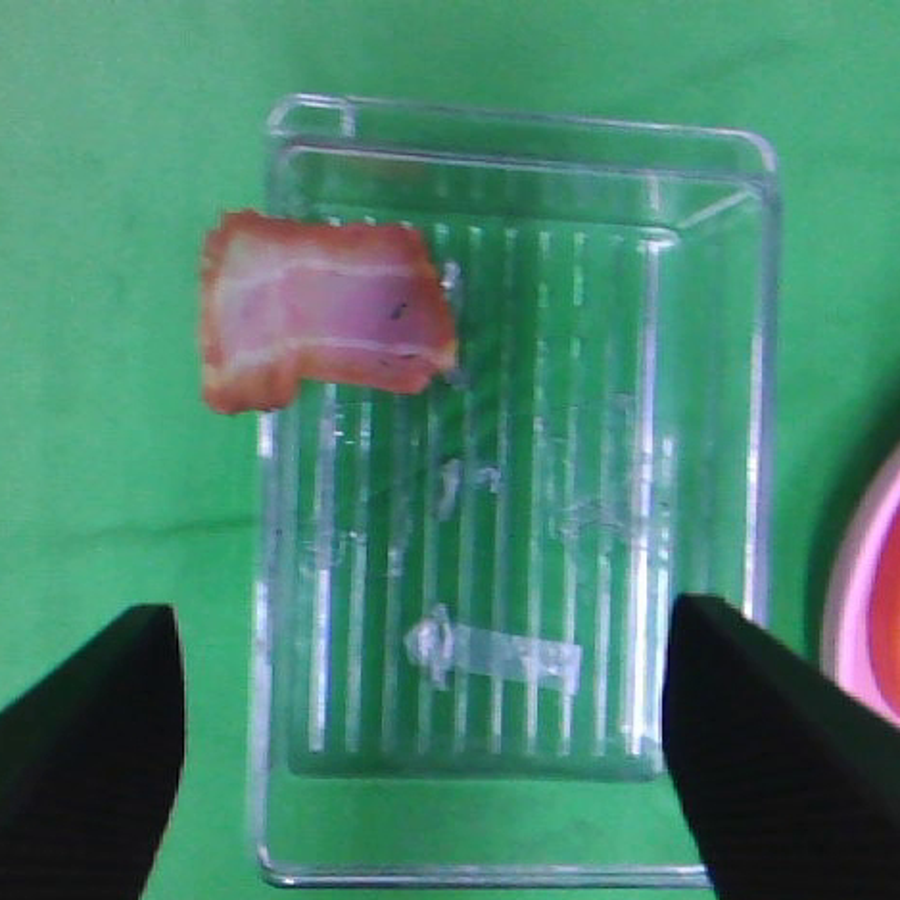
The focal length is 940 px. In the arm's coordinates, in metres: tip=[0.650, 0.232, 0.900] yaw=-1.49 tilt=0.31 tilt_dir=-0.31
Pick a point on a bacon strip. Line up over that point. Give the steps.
Bacon strip: pixel (319, 302)
Spot straight below the gripper: (340, 478)
Offset right in the picture ≈ -0.008 m
Offset up in the picture ≈ 0.053 m
Picture right, in the arm's axes = (cos(yaw), sin(yaw)) = (cos(-1.49), sin(-1.49)) = (0.081, -0.997)
Picture up, in the arm's axes = (-sin(yaw), cos(yaw)) = (0.997, 0.081)
Move = offset right * picture right + offset up * picture up = -0.008 * (0.081, -0.997) + 0.053 * (0.997, 0.081) = (0.052, 0.012) m
New position = tip + move = (0.650, 0.232) + (0.052, 0.012) = (0.702, 0.244) m
Length of the move = sqrt(0.052^2 + 0.012^2) = 0.053 m
Lined up before the move (within 0.02 m)? 0.053 >= 0.02, so no
